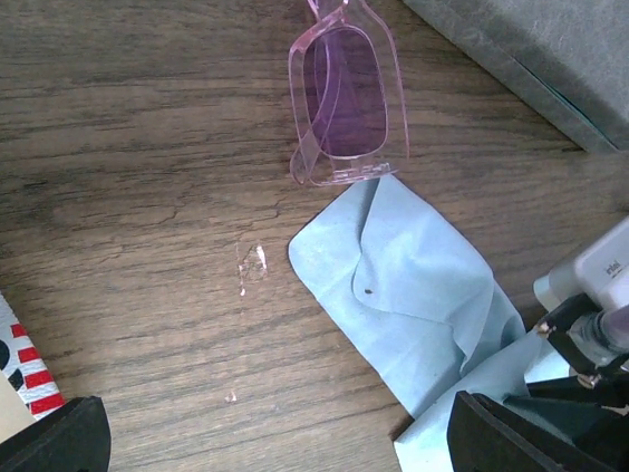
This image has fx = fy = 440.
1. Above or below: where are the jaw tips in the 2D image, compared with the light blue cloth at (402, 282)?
below
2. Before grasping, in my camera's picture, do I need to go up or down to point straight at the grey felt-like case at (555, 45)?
up
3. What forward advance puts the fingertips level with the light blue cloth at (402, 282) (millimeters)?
120
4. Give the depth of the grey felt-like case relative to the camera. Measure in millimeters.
196
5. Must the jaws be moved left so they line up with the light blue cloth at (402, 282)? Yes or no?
no
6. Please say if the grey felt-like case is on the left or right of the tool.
right
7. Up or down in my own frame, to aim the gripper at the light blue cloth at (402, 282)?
down
